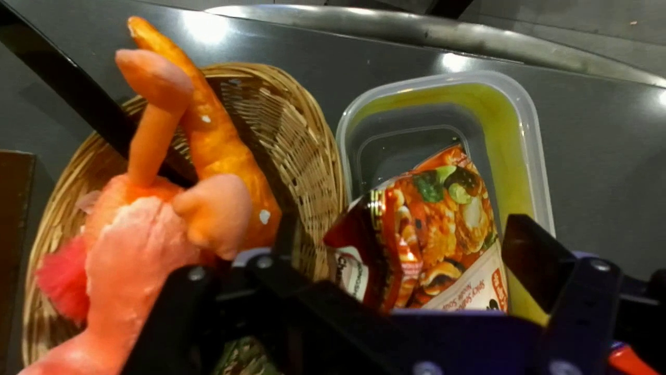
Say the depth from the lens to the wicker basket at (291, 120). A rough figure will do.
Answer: About 23 centimetres
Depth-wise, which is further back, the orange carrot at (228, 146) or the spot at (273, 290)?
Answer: The orange carrot at (228, 146)
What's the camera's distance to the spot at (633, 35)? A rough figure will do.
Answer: About 116 centimetres
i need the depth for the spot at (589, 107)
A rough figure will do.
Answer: About 28 centimetres
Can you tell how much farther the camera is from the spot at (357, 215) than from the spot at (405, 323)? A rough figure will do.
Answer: About 9 centimetres
